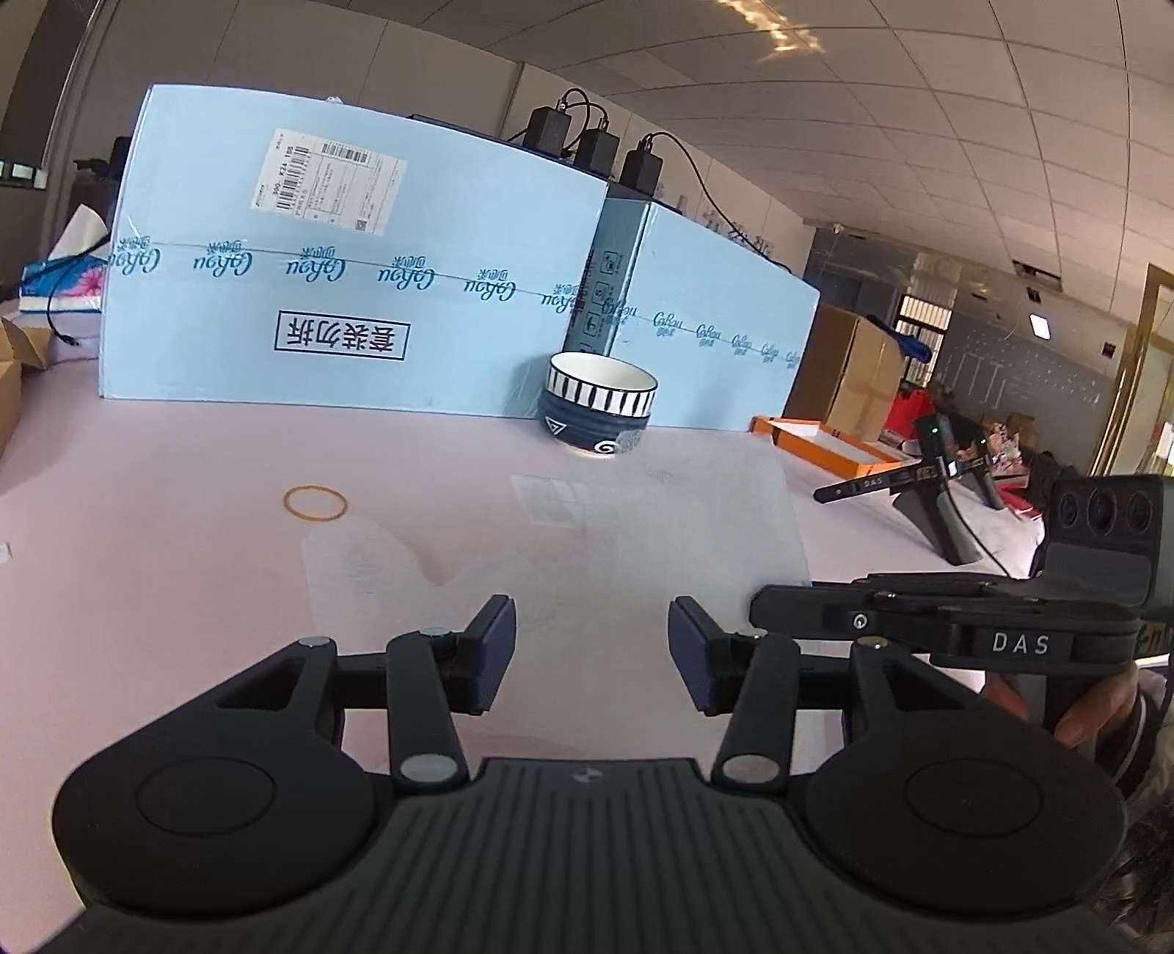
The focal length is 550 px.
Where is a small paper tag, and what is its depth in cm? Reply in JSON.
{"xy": [312, 177], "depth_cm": 38.0}
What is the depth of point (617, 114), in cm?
430.2
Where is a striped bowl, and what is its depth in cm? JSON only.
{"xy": [596, 398], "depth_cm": 51.4}
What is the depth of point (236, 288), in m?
0.39
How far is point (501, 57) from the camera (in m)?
3.53
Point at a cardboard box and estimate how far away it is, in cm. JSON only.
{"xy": [674, 299], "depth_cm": 67.8}
